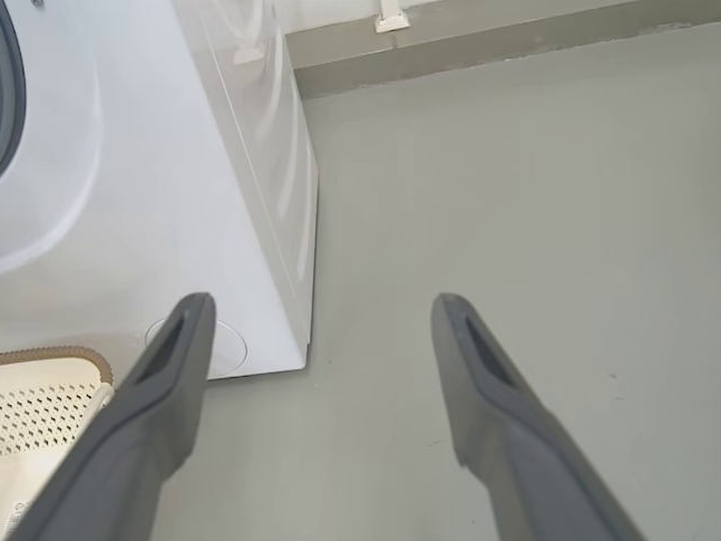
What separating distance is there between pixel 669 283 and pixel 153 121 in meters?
0.559

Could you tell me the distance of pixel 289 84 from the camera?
69.3 cm

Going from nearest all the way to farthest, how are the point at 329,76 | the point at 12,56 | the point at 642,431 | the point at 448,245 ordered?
the point at 12,56 < the point at 642,431 < the point at 448,245 < the point at 329,76

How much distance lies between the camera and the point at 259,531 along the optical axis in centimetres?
50.3

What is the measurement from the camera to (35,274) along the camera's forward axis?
49.1cm

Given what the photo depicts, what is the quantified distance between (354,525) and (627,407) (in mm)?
268

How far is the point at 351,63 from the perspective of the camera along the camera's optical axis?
42.87 inches

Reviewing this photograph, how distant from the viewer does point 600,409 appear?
0.538 meters

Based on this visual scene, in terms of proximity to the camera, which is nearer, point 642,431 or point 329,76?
point 642,431

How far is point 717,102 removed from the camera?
88.2 centimetres

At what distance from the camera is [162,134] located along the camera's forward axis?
39.5cm

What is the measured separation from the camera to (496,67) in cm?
112.4

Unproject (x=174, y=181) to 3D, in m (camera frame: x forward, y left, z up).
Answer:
(0.425, 0.150, 0.072)

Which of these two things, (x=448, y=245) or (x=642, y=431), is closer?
(x=642, y=431)

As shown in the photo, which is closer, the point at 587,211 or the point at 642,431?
the point at 642,431

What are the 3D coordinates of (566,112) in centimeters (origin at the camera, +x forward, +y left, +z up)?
(94.2, -34.6, 26.9)

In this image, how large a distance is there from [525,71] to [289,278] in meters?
0.764

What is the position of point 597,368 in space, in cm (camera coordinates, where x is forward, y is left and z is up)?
(57.0, -22.9, -9.4)

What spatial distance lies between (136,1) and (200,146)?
112 mm

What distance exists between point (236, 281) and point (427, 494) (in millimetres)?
252

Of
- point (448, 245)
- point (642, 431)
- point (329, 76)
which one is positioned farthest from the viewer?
point (329, 76)

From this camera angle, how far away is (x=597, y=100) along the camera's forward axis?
37.53 inches

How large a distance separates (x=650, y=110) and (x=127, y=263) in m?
0.824
